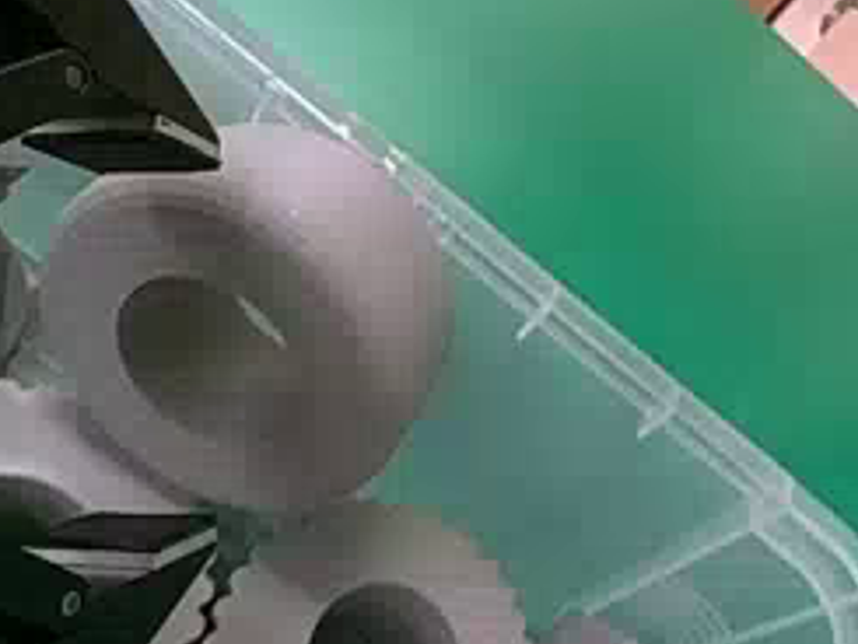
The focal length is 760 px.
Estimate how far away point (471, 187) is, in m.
0.50
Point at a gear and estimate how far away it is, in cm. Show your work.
Position in the image: (372, 582)
Opposite edges: (218, 628), (523, 628)
Apparent span = 523 - 218 = 305 px
Real span ≈ 9.5 cm
Distance from the camera = focal length × real span / apparent span = 760 × 9.5 / 305 = 23.7 cm
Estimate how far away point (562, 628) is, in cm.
27.4
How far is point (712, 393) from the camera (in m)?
0.50
